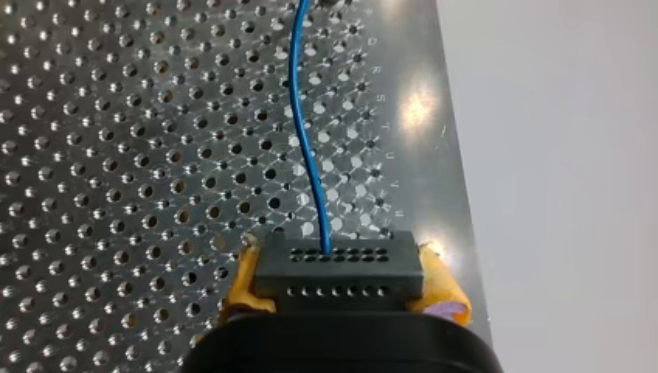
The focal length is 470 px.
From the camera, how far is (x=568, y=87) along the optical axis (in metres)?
0.337

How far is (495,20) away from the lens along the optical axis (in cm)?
33.5

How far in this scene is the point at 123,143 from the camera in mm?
306

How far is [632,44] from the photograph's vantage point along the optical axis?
344mm

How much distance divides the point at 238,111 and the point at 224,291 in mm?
119

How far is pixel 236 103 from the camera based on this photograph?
0.313m

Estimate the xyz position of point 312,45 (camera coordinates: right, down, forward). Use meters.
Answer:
(-0.013, -0.105, 0.321)

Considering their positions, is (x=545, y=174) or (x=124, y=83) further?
(x=545, y=174)

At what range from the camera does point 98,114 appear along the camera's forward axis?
30.5cm

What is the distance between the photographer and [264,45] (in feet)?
1.040

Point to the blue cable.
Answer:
(303, 134)

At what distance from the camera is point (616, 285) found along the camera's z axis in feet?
1.086

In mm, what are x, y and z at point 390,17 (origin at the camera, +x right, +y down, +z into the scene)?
(41, -126, 326)

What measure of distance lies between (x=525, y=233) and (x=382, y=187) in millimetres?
106

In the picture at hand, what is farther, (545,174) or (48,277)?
(545,174)

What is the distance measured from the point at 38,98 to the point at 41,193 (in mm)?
61

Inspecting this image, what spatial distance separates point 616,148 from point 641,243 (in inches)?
2.75

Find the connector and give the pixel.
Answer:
[339, 263]
